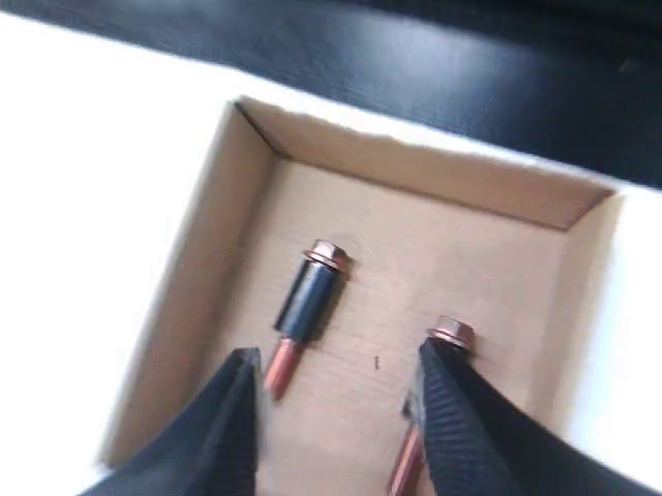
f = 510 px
Is the point at 351,80 more distant from the camera than 13 centimetres?
[A] No
[B] Yes
[B]

What is the distance between the point at 472,305 and the point at 399,352, measured point to point?
[A] 6.7 centimetres
[B] 3.8 centimetres
[B]

Range to the point at 611,455?
[A] 35.8 centimetres
[B] 66.2 centimetres
[C] 122.5 centimetres
[D] 19.4 centimetres
[D]

From the camera, how far is the point at 399,352?
[A] 11.4 centimetres
[B] 22.1 centimetres
[B]

Checking: how far is the point at 52,336 from the point at 367,245?
[A] 16.3 centimetres
[B] 10.7 centimetres
[C] 25.0 centimetres
[A]

